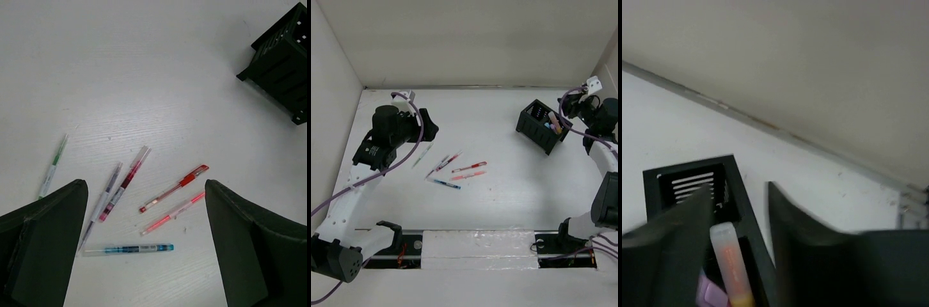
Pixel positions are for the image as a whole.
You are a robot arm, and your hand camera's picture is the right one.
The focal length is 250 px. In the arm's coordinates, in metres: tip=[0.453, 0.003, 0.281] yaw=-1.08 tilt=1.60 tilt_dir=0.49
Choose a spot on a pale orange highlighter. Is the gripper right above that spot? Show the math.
Pale orange highlighter: pixel (727, 256)
Spot straight below the gripper: (724, 255)
Error right in the picture ≈ 0.004 m
Error up in the picture ≈ 0.000 m
Picture right, in the arm's axes = (cos(yaw), sin(yaw)) = (cos(-1.08), sin(-1.08)) = (0.471, -0.882)
Picture up, in the arm's axes = (-sin(yaw), cos(yaw)) = (0.882, 0.471)
Move = error right * picture right + error up * picture up = 0.004 * (0.471, -0.882) + 0.000 * (0.882, 0.471) = (0.002, -0.004) m
New position = tip + move = (0.453, 0.003) + (0.002, -0.004) = (0.455, -0.001) m
Distance to move = sqrt(0.002^2 + (-0.004)^2) = 0.004 m
Lined up (within 0.02 m)? 0.004 < 0.02, so yes
